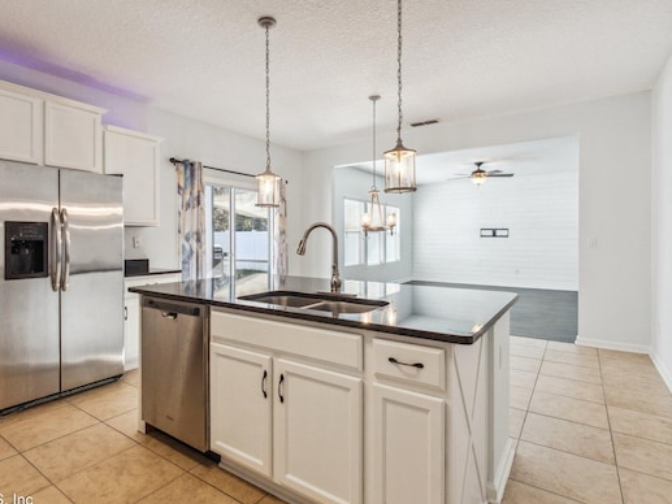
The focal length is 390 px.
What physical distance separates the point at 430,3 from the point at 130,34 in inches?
82.9

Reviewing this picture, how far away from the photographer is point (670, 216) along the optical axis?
3504 millimetres

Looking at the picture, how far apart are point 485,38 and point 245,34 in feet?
5.90

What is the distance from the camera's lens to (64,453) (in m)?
2.12

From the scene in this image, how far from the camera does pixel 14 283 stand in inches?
99.4

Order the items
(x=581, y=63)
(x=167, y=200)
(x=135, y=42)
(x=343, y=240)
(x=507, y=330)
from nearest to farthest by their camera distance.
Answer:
(x=507, y=330) < (x=135, y=42) < (x=581, y=63) < (x=167, y=200) < (x=343, y=240)

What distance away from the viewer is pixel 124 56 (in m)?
3.05

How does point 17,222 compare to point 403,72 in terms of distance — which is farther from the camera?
point 403,72

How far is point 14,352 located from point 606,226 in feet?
18.2

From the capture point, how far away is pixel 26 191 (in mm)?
2589

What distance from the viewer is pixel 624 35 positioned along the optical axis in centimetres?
310

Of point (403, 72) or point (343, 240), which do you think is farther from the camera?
point (343, 240)

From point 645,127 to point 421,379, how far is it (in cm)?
444

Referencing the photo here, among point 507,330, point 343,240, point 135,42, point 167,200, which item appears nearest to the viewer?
point 507,330

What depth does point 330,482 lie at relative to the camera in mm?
1597

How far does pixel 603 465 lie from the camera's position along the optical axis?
2229 millimetres

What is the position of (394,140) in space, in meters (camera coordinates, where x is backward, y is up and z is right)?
(-5.73, 1.61, 0.83)

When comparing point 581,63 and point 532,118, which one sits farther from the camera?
point 532,118

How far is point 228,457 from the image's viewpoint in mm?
1959

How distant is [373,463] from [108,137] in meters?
3.39

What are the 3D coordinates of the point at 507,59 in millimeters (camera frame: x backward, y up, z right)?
(-3397, 1623, 1428)

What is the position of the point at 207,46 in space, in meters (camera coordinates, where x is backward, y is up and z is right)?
(-2.95, 1.60, -1.00)

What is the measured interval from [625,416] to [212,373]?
2782mm
